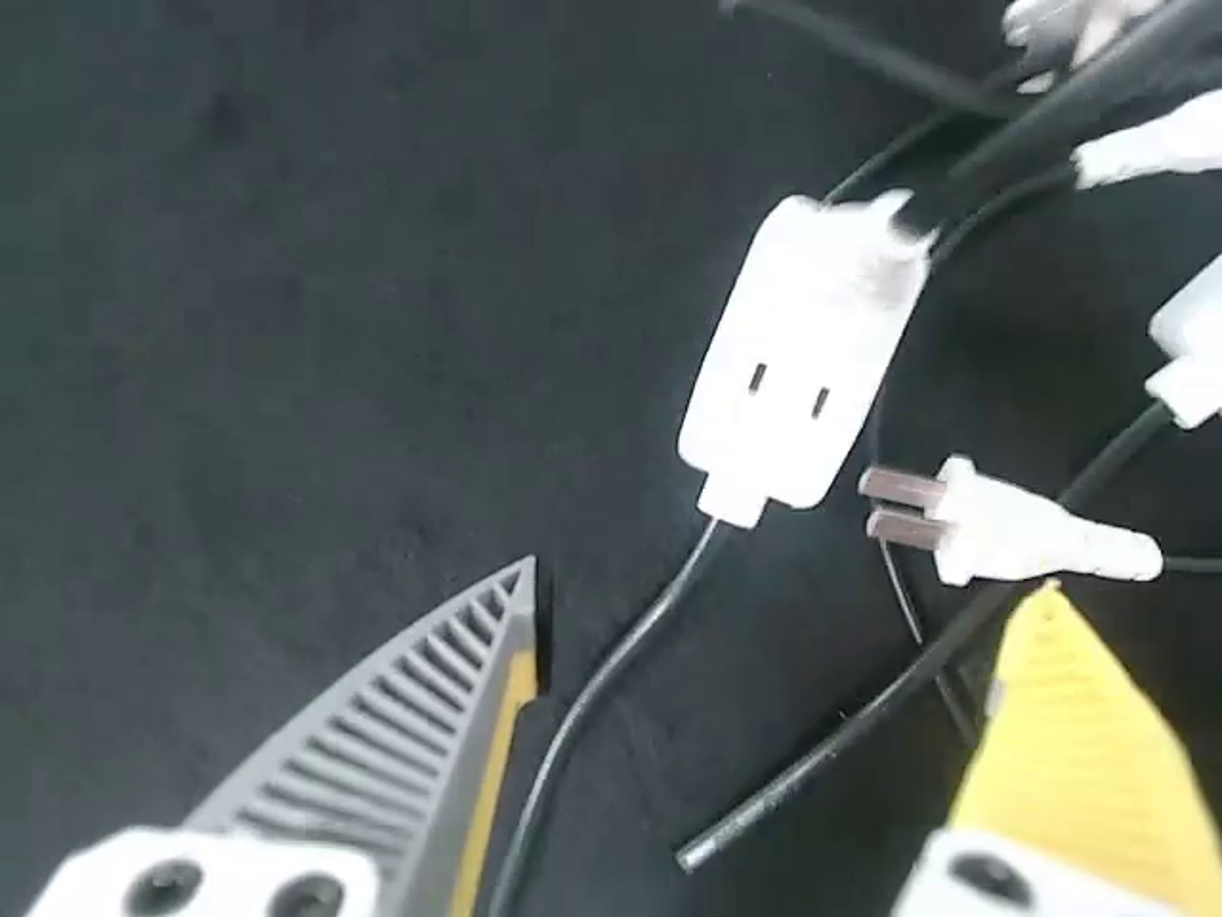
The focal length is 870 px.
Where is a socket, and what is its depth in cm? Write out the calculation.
Pixel: (791, 363)
Endpoints: (721, 315), (879, 384)
Size in pixels = √((879 - 721)² + (384 - 315)²) = 172 px
Physical size ≈ 3.0 cm
Distance from the camera = focal length × physical size / size in pixels = 870 × 3.0 / 172 = 15.2 cm
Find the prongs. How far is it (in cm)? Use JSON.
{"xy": [907, 530], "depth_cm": 16.3}
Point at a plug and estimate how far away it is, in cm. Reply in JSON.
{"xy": [993, 532], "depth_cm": 16.1}
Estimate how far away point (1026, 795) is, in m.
0.079
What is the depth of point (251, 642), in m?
0.187
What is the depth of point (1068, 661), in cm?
9.7
